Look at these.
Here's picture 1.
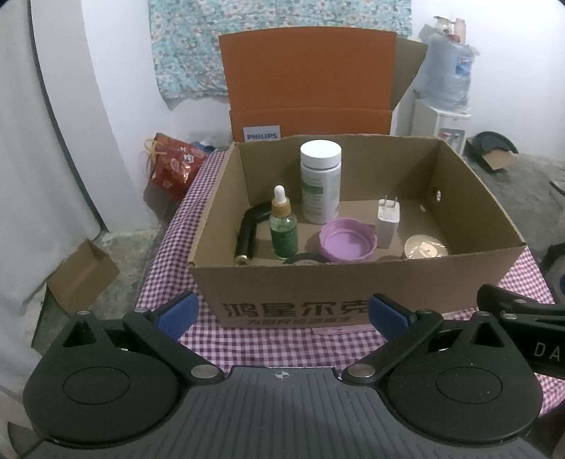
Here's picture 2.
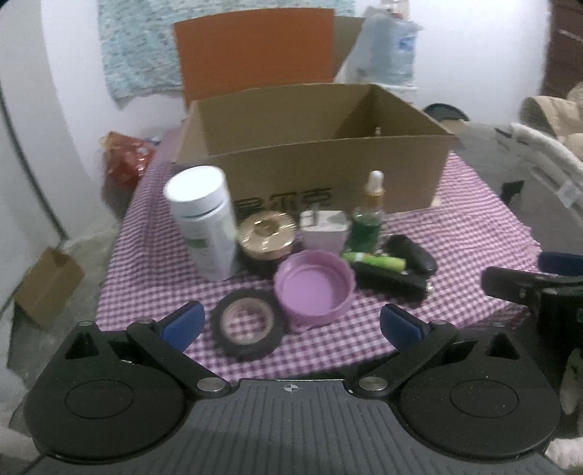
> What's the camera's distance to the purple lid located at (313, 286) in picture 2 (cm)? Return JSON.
{"value_cm": 25.1}
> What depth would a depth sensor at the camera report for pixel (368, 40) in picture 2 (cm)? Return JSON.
{"value_cm": 116.2}
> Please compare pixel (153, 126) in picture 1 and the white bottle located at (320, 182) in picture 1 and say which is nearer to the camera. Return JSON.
{"value": "white bottle located at (320, 182) in picture 1"}
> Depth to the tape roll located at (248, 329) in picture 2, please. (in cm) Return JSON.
{"value_cm": 22.9}
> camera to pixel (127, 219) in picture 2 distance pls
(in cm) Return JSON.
{"value_cm": 34.1}
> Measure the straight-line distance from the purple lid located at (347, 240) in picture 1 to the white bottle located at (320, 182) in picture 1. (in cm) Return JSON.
{"value_cm": 8.2}
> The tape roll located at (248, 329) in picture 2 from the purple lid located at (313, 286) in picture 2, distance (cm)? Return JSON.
{"value_cm": 7.1}
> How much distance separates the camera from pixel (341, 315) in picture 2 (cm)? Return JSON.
{"value_cm": 23.3}
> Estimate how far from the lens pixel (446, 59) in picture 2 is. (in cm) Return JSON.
{"value_cm": 132.5}
